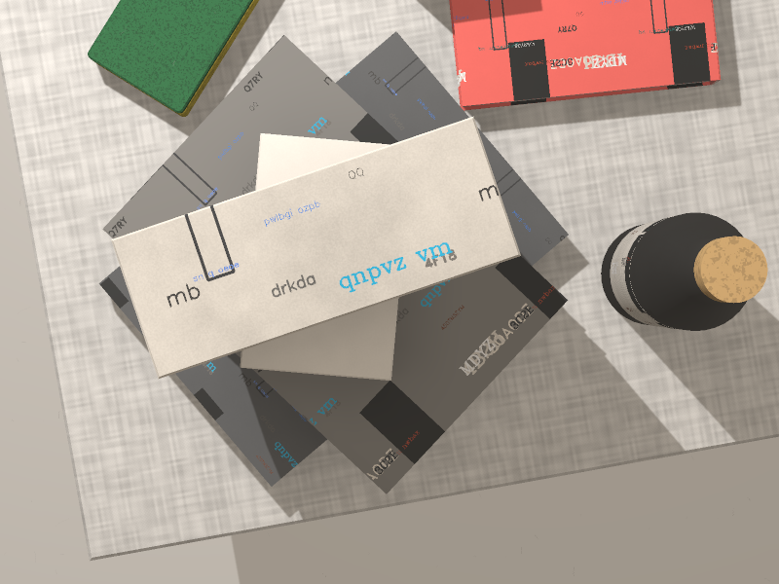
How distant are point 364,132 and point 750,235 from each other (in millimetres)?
238

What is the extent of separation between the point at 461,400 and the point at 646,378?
0.12 metres

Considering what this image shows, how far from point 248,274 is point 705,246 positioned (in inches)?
8.63

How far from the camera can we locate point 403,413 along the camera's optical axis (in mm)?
921

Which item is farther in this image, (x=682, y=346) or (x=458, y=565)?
(x=458, y=565)

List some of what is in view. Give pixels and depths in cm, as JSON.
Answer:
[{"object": "box", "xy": [315, 247], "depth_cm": 66.0}]

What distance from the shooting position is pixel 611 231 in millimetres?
966

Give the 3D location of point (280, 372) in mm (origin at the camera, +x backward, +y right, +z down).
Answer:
(-921, -61, 45)

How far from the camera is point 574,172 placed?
3.169ft

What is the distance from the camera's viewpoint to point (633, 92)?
96.6cm

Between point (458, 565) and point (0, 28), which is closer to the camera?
point (0, 28)

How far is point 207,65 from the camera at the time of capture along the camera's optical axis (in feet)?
3.08

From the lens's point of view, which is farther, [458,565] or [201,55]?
[458,565]

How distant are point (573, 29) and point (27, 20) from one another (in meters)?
0.32

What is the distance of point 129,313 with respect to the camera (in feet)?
3.09

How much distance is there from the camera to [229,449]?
966 mm

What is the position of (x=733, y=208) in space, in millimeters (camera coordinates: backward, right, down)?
(-966, 203, -49)

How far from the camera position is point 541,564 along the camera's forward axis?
157.2 cm
